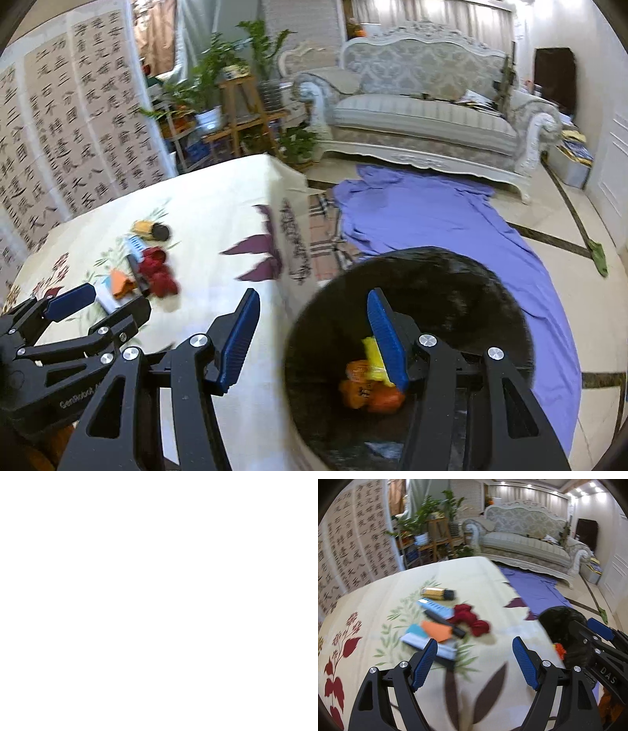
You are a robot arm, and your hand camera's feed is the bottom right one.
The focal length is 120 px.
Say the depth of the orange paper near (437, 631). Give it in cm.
15.6 centimeters

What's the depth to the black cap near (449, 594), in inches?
8.8 inches

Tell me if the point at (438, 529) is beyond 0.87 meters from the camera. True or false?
true

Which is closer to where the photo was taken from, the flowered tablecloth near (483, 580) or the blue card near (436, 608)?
the blue card

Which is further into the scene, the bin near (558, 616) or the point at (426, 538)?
the point at (426, 538)

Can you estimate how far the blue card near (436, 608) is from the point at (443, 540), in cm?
124.9 centimeters

